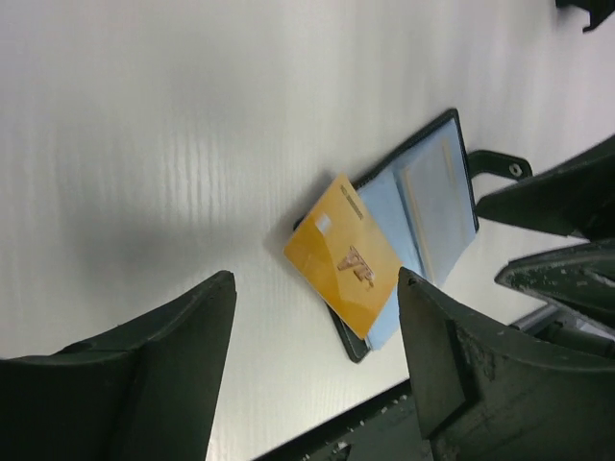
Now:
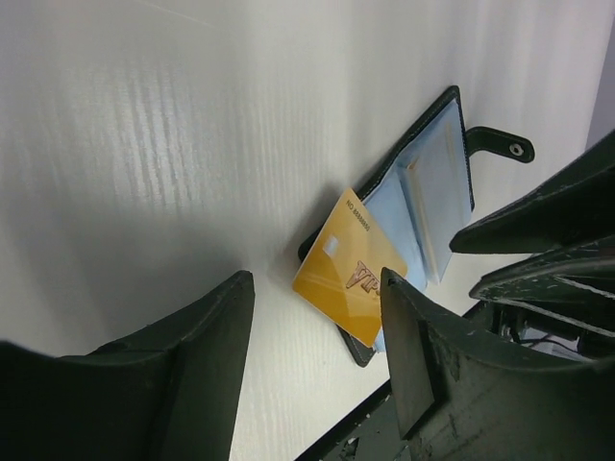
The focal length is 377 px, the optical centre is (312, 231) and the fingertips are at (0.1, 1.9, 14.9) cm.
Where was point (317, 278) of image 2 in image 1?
[309, 252]
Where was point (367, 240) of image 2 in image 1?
[360, 228]
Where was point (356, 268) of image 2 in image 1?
[349, 253]
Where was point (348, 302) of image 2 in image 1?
[340, 284]
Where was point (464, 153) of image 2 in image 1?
[465, 172]
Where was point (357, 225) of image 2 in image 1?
[351, 211]
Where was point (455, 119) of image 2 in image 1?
[453, 137]
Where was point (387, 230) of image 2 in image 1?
[382, 224]
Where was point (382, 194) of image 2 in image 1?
[377, 189]
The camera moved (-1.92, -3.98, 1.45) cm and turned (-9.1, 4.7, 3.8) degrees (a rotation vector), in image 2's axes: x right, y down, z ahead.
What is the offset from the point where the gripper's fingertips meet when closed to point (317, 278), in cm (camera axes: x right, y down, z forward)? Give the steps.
Same point in image 1: (309, 252)
Lens distortion: small
With the camera's turn undone = (309, 252) rotated by (9.1, -4.7, -3.8) degrees = (277, 193)
Parallax in y = 193 - 278 = -85 px
Pixels from centre = 193 - 231 = -38 px
Depth = (focal length · move down - pixels from centre · move ahead) / parallax = (377 · (-3.98) - (-38) · 1.45) / (-85) = (-1500.46 - (-55.1)) / (-85) = -1445.36 / (-85) = 17.0 cm
Right of the camera = (x - centre x) · depth / focal length = (317 - 312) · 17.0 / 377 = 0.2 cm
Down from the camera = (y - centre y) · depth / focal length = (278 - 231) · 17.0 / 377 = 2.1 cm
Offset = (right, down, depth) - fingertips = (0.2, 2.1, 17.0) - (0.1, 1.9, 14.9) = (0.1, 0.2, 2.1) cm
Between the fingers? maybe
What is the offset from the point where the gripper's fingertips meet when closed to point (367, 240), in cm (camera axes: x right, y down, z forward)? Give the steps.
Same point in image 1: (360, 228)
Lens distortion: small
With the camera's turn undone = (360, 228) rotated by (9.1, -4.7, -3.8) degrees = (327, 166)
Parallax in y = 166 - 240 = -74 px
Pixels from centre = 166 - 231 = -65 px
Depth = (focal length · move down - pixels from centre · move ahead) / parallax = (377 · (-3.98) - (-65) · 1.45) / (-74) = (-1500.46 - (-94.25)) / (-74) = -1406.21 / (-74) = 19.0 cm
Right of the camera = (x - centre x) · depth / focal length = (367 - 312) · 19.0 / 377 = 2.8 cm
Down from the camera = (y - centre y) · depth / focal length = (240 - 231) · 19.0 / 377 = 0.5 cm
Offset = (right, down, depth) - fingertips = (2.8, 0.5, 19.0) - (0.1, 1.9, 14.9) = (2.7, -1.4, 4.1) cm
Between the fingers? no
